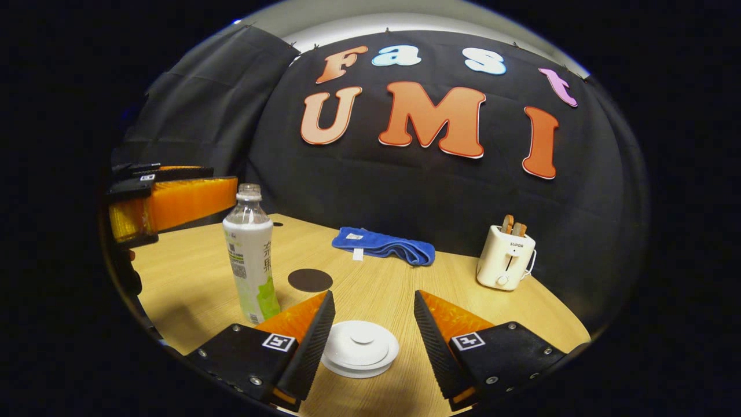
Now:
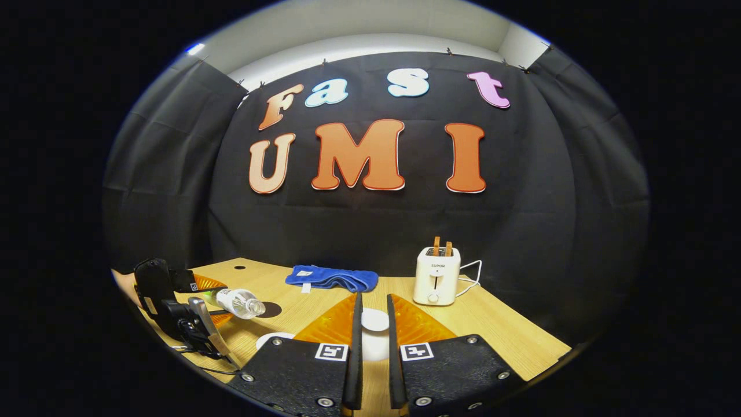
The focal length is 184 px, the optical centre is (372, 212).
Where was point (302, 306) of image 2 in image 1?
[357, 278]
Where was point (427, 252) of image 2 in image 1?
[498, 230]
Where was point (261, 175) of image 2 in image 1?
[316, 125]
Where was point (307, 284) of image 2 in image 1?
[358, 249]
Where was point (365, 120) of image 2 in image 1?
[443, 85]
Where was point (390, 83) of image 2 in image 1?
[466, 58]
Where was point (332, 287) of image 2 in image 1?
[388, 256]
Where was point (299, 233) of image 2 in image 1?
[354, 191]
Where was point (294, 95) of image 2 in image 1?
[357, 54]
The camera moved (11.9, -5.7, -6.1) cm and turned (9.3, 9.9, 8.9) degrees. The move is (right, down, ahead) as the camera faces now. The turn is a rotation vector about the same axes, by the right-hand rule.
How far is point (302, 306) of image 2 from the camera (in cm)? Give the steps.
Same point in image 1: (357, 278)
Lens distortion: too large to triangulate
Depth by eye ≈ 42.1 cm
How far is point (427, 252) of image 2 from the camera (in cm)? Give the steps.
Same point in image 1: (498, 230)
Lens distortion: too large to triangulate
Depth by eye ≈ 53.0 cm
